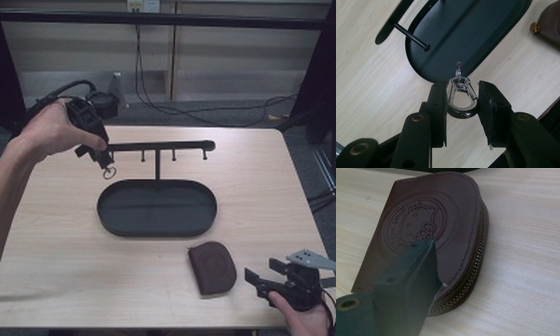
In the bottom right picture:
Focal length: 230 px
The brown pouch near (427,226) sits 171 mm from the camera.
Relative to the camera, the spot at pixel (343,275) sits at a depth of 222 mm.
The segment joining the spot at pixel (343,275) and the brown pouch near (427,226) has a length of 97 mm.
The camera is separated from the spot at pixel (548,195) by 181 mm.
